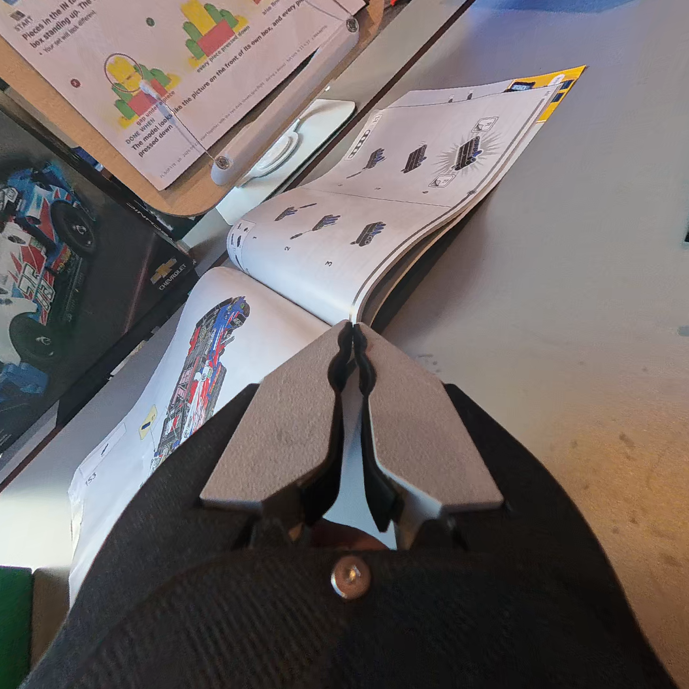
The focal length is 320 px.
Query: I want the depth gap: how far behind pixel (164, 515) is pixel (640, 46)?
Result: 0.153 m.
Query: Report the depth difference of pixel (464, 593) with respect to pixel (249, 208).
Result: -0.379 m.
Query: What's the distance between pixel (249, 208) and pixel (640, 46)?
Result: 0.386 m.
